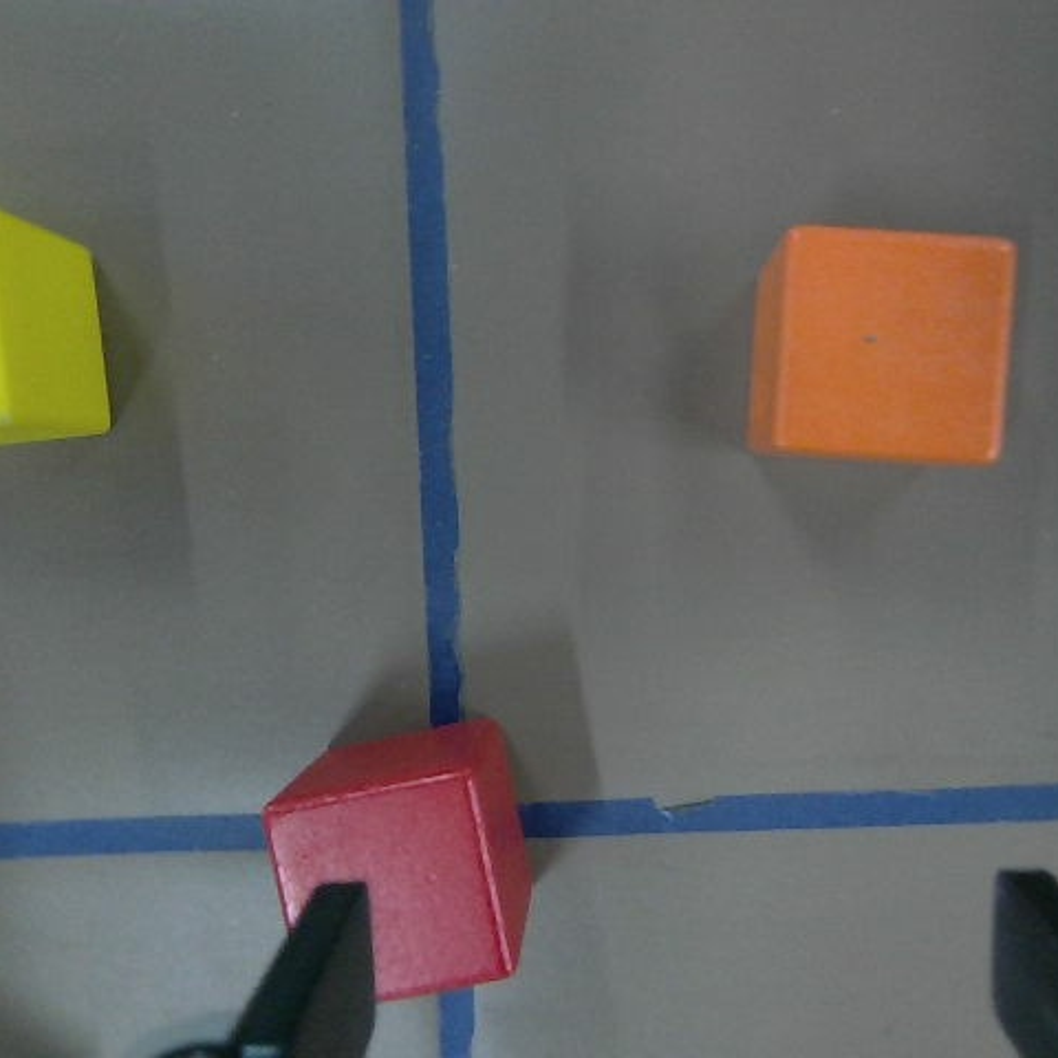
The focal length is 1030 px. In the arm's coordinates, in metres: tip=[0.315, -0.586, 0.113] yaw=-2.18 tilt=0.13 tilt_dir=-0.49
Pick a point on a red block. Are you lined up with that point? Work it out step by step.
Red block: pixel (411, 814)
Going straight down, the gripper lands at: (653, 751)
Offset right in the picture ~ -0.055 m
Offset up in the picture ~ -0.003 m
Picture right, in the arm's axes = (cos(yaw), sin(yaw)) = (cos(-2.18), sin(-2.18)) = (-0.572, -0.820)
Picture up, in the arm's axes = (-sin(yaw), cos(yaw)) = (0.820, -0.572)
Move = offset right * picture right + offset up * picture up = -0.055 * (-0.572, -0.820) + (-0.003) * (0.820, -0.572) = (0.029, 0.047) m
New position = tip + move = (0.315, -0.586) + (0.029, 0.047) = (0.344, -0.539) m
Distance to move = sqrt(0.029**2 + 0.047**2) = 0.055 m
Lined up (within 0.02 m)? 0.055 >= 0.02, so no
